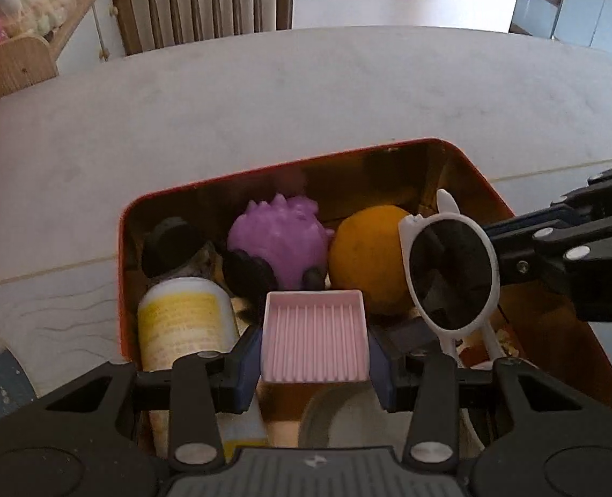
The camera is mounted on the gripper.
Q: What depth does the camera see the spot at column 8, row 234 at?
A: 24.7 centimetres
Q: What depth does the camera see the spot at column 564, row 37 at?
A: 196.7 centimetres
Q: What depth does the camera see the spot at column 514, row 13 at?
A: 231.8 centimetres
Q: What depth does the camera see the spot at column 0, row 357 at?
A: 18.7 centimetres
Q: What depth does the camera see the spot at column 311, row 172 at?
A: 20.5 centimetres
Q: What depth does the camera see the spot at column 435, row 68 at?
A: 39.5 centimetres
